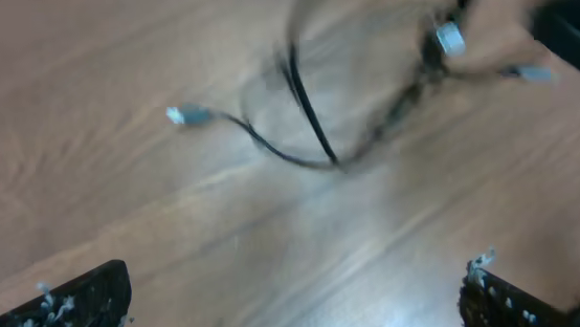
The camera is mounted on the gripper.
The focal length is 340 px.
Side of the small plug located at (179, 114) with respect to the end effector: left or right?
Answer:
left
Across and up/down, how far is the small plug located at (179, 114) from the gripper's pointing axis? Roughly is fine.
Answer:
left by 15 centimetres and down by 6 centimetres
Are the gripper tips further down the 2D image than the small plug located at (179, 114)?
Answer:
yes
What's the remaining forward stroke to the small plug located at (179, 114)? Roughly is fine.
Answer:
34 centimetres
